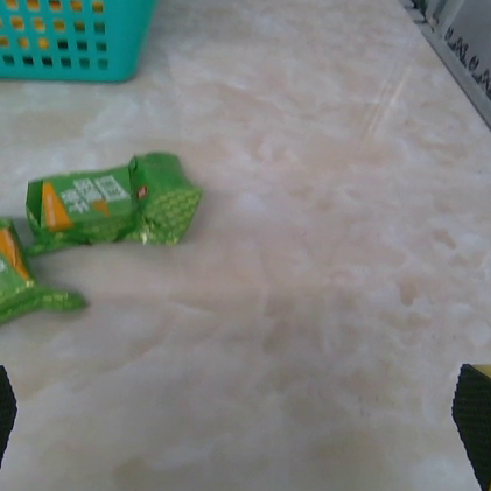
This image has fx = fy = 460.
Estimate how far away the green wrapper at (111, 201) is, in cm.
21.0
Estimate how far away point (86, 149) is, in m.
0.255
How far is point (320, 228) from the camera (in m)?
0.245
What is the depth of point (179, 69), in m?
0.317
